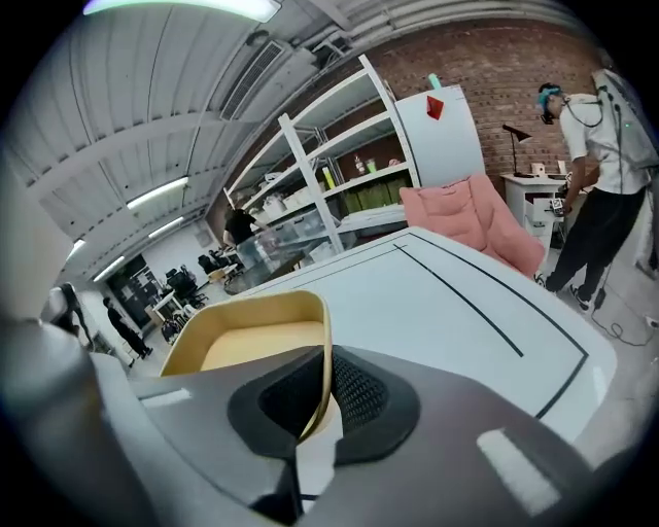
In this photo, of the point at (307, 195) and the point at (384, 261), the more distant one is the point at (307, 195).
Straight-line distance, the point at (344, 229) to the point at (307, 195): 0.612m.
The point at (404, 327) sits 0.217m from the camera.
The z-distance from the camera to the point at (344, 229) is 1.727m.
